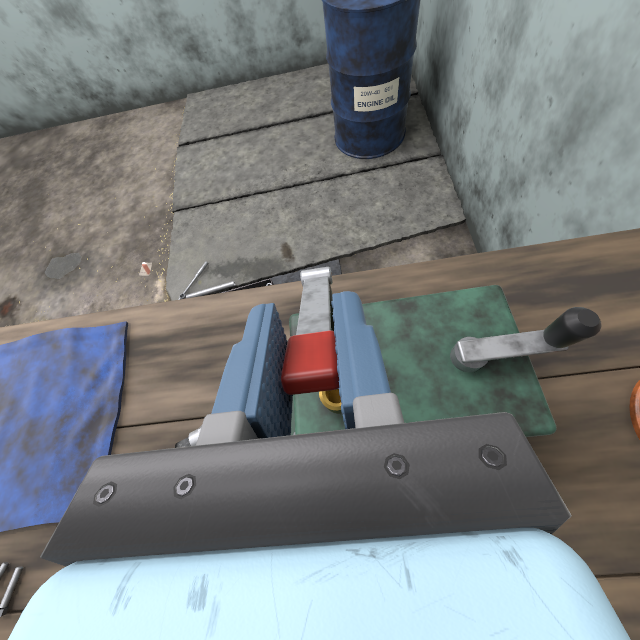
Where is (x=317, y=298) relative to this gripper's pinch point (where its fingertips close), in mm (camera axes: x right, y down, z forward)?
(2, -17, 35)

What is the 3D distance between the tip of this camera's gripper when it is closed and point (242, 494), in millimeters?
79

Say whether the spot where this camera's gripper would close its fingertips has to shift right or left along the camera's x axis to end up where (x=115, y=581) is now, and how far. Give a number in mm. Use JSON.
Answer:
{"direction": "left", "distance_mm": 31}

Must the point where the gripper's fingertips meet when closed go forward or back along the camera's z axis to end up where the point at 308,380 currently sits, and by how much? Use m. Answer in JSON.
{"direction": "back", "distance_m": 0.025}

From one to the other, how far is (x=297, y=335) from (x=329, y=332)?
0.046ft

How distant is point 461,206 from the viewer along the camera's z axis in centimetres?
137.1

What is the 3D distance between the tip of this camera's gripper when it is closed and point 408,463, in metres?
0.080

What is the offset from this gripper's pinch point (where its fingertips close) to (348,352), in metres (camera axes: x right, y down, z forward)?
(0.012, 0.005, -0.040)

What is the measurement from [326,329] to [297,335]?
1.4 cm

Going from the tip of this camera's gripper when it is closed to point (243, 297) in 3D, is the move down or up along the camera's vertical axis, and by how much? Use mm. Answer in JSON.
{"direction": "up", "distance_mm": 35}

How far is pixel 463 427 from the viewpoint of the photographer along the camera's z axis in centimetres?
6.1

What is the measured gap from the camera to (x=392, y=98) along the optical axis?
132.4cm

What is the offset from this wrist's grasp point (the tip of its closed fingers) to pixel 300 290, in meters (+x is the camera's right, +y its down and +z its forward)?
(-0.021, -0.043, 0.253)

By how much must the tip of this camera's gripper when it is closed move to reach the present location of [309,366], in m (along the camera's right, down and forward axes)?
(0.000, 0.012, -0.022)

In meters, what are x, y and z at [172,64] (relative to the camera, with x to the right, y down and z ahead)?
(-0.935, -1.620, 1.898)

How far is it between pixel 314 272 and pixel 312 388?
4.05 inches

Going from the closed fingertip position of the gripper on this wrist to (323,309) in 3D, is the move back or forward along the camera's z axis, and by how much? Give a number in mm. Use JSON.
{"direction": "forward", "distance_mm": 22}

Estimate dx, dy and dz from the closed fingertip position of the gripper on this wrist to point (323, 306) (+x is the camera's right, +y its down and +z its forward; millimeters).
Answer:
(5, -12, 25)

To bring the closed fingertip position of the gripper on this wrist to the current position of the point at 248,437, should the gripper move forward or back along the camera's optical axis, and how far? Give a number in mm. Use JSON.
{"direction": "back", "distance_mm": 51}

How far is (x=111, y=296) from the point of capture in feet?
4.835
